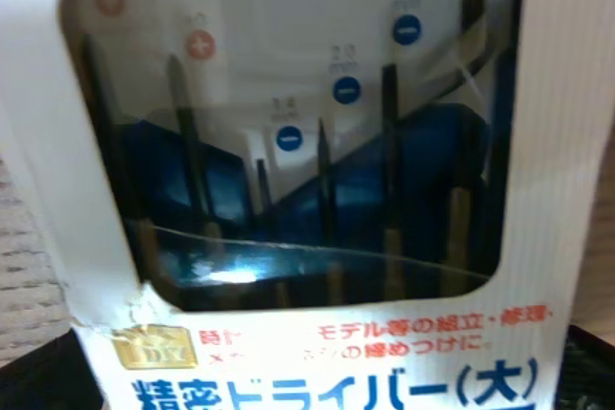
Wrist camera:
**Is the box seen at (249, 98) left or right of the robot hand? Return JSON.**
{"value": "left"}

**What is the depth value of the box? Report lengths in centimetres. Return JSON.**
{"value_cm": 6.7}

